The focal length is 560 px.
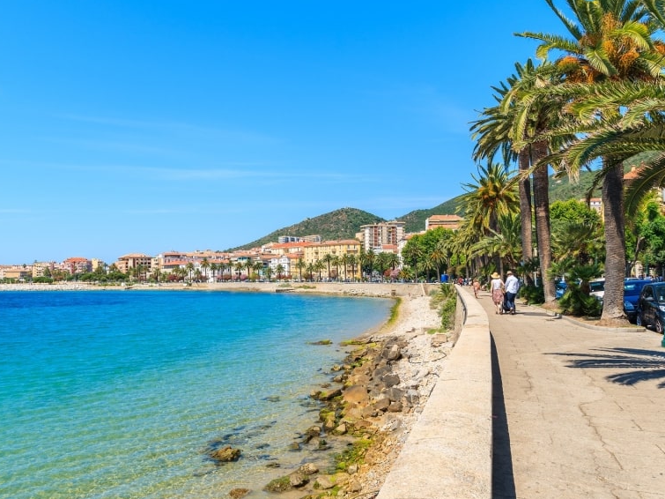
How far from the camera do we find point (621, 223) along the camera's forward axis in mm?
16766

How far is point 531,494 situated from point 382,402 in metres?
8.25

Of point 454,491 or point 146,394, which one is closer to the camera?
point 454,491

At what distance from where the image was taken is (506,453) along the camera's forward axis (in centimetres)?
528

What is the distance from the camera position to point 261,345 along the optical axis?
28.4 metres

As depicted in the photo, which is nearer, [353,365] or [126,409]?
[126,409]

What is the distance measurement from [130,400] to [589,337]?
40.6 feet

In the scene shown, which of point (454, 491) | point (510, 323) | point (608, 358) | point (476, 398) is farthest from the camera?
point (510, 323)

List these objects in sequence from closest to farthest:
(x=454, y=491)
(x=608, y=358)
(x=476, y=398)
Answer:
1. (x=454, y=491)
2. (x=476, y=398)
3. (x=608, y=358)

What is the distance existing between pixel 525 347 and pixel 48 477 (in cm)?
985

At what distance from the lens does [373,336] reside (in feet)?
101

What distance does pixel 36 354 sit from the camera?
92.0 ft

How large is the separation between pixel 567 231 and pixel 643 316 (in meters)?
15.1

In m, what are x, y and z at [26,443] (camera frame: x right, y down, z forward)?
(-6.34, 4.01, 11.54)

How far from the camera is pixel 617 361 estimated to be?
1056 cm

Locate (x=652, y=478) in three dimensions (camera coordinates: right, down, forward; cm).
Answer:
(264, 189, 465)

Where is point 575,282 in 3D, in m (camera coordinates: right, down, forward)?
(9.08, 1.24, 21.13)

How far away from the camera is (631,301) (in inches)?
815

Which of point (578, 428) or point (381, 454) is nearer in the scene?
point (578, 428)

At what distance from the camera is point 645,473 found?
15.6 feet

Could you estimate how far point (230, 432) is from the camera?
11505mm

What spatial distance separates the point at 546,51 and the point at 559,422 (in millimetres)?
14348

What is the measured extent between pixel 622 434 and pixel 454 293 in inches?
1382
